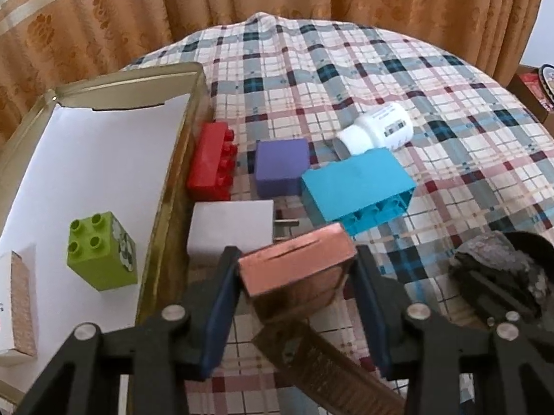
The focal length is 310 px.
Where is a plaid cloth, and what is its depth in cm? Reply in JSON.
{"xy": [455, 145], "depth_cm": 23.5}
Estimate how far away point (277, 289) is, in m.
0.098
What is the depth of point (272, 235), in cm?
17.6
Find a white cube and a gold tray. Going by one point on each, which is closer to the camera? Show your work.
White cube: at (230, 230), depth ≈ 17.8 cm
Gold tray: at (54, 115), depth ≈ 26.0 cm
Comparison: 17.8 < 26.0
Closer to the camera: white cube
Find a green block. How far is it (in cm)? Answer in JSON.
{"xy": [103, 256], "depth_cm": 13.9}
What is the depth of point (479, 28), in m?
0.586
